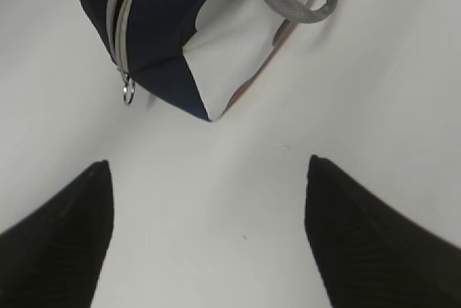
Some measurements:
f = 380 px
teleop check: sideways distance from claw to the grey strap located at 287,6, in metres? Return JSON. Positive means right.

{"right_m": 0.065}

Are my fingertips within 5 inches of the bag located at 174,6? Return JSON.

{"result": false}

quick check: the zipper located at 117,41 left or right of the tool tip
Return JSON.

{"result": "left"}

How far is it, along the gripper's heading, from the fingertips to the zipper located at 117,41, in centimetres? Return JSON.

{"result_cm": 19.2}

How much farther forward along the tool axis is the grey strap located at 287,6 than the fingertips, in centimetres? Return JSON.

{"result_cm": 20.0}

